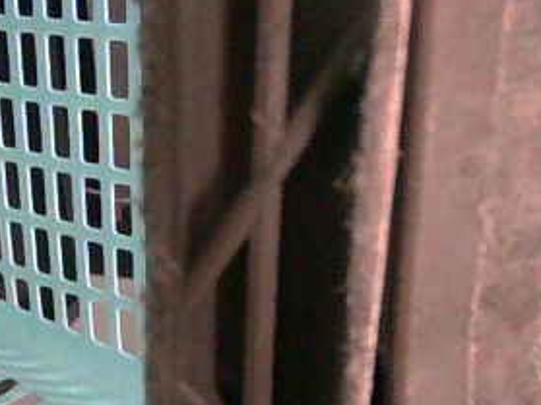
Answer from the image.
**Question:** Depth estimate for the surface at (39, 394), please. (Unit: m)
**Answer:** 0.321 metres

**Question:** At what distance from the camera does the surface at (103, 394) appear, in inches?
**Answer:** 12.5 inches

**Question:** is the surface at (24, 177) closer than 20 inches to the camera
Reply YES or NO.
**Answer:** YES

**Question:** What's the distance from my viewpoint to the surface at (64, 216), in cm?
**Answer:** 33.1 centimetres

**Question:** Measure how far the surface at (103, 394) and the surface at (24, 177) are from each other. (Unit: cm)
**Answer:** 9.8 centimetres

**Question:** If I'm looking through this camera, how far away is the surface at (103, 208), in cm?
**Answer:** 31.4 centimetres

